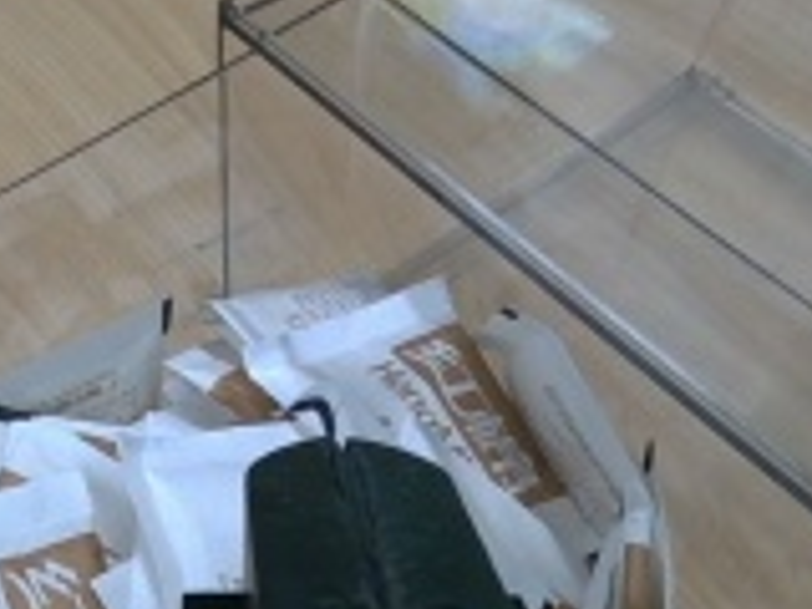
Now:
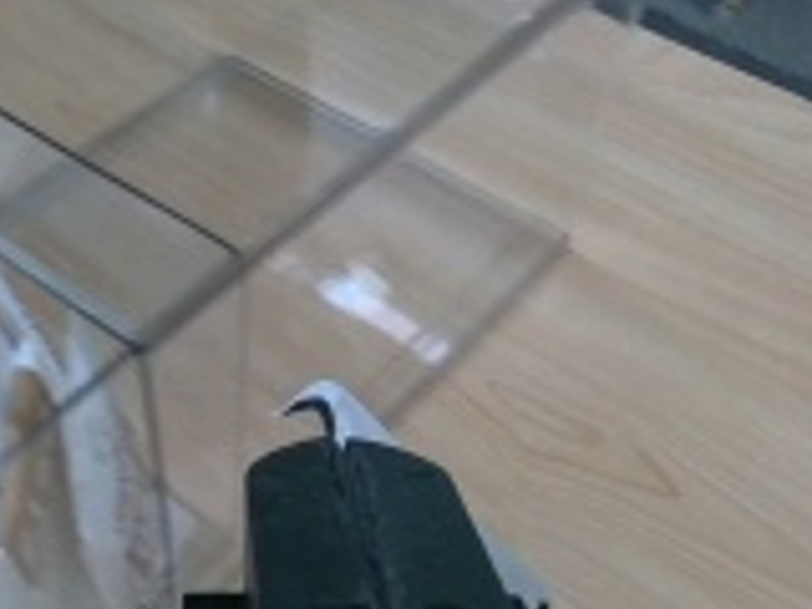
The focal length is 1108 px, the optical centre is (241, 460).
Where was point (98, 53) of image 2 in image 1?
[586, 70]
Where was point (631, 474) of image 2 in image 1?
out of view
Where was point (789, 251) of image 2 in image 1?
out of view
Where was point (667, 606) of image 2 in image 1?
out of view
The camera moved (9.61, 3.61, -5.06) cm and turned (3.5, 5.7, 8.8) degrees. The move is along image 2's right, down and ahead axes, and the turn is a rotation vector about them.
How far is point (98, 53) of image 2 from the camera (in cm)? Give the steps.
Match in image 1: (586, 70)
Lens distortion: small
Corrected for the turn = (586, 70) rotated by (-3.5, -5.7, -8.8) degrees = (408, 115)
Disparity in x = 408 - 98 = 310 px
Pixels from centre = 408 - 241 = 167 px
Depth = (focal length * move right - pixels from centre * move ahead) / disparity = (1108 * 9.61 - 167 * (-5.06)) / 310 = (10647.88 - (-845.02)) / 310 = 11492.9 / 310 = 37.1 cm
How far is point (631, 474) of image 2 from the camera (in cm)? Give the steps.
Match in image 1: out of view, so can't triangulate
Depth by eye: about 30.5 cm
